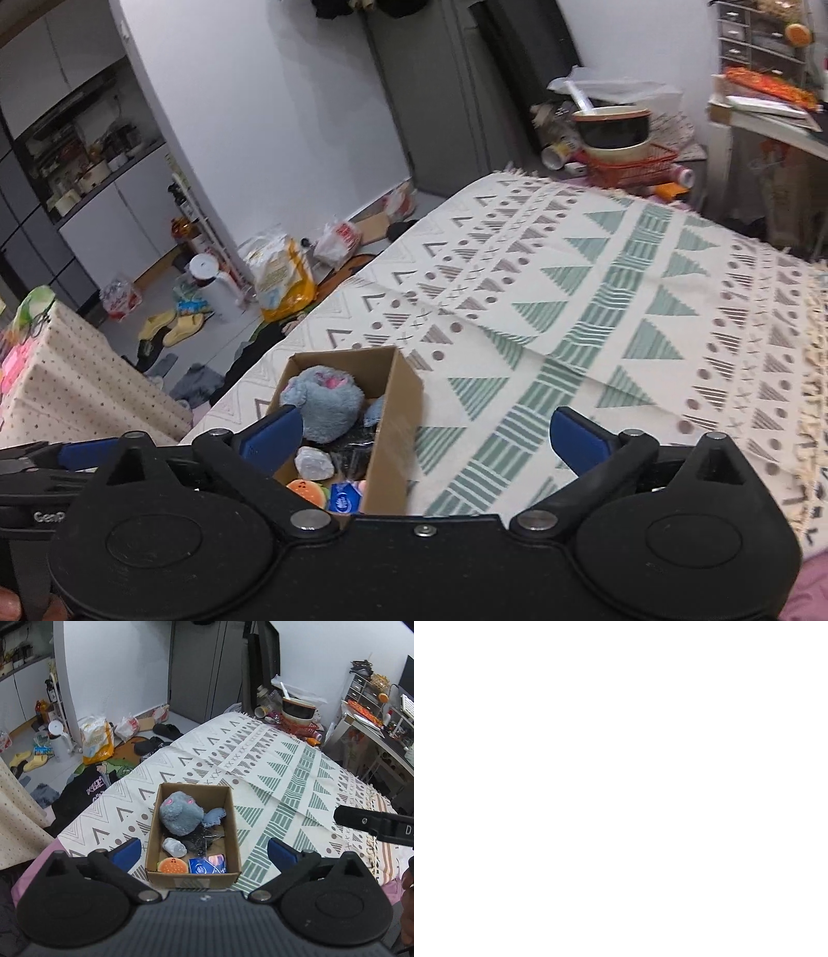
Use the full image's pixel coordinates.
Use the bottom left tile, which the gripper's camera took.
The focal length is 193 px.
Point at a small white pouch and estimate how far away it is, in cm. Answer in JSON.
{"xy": [174, 847], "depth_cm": 37.4}
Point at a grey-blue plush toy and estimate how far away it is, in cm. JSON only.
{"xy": [180, 815], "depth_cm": 37.3}
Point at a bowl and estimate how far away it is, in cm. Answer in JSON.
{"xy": [298, 714], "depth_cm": 73.5}
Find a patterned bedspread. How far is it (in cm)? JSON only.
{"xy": [284, 781], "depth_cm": 59.3}
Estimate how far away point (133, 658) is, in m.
1.136
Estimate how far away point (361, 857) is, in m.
0.406
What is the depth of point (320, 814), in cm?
50.5
